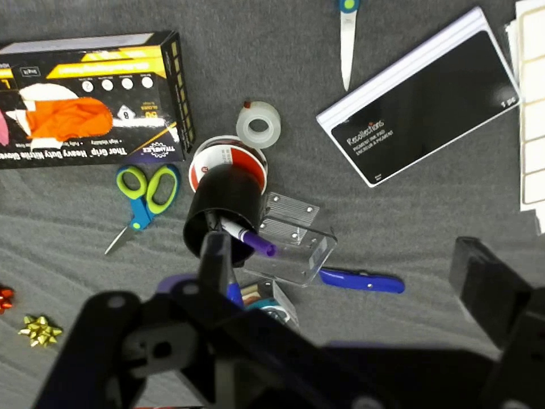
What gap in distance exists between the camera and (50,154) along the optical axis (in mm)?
485

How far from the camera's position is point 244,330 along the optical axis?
9.0 centimetres

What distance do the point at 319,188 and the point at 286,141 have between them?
0.278ft

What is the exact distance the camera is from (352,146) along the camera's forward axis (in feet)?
1.688

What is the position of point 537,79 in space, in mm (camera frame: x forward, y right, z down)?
(473, 298, -140)

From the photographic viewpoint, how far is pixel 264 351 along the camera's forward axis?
8.3 cm

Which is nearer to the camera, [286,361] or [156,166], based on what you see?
[286,361]

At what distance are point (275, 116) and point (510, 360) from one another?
439 millimetres

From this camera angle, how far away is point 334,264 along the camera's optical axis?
649 millimetres

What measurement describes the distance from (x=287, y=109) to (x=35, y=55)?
0.275 meters

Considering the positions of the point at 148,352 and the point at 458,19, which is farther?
the point at 458,19

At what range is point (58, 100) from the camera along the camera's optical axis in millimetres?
445

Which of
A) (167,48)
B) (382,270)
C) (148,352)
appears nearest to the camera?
(148,352)

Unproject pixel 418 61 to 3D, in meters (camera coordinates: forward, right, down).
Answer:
(0.458, 0.159, -0.157)

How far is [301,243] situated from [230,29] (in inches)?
12.26

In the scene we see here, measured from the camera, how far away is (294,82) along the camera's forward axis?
0.483 meters

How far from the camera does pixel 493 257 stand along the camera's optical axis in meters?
0.140
